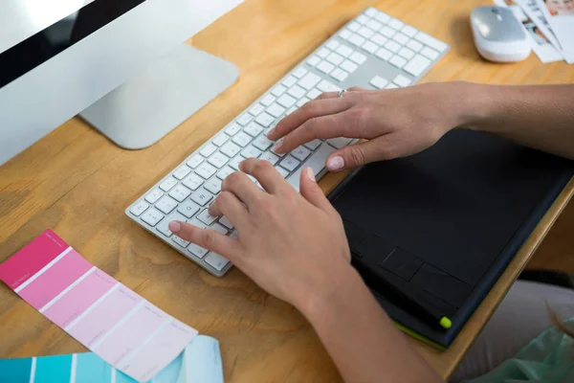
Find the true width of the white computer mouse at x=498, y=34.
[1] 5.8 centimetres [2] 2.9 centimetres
1
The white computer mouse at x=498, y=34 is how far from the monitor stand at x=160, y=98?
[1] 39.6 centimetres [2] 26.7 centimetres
1
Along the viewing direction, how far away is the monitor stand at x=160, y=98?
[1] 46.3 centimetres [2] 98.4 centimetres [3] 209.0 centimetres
2
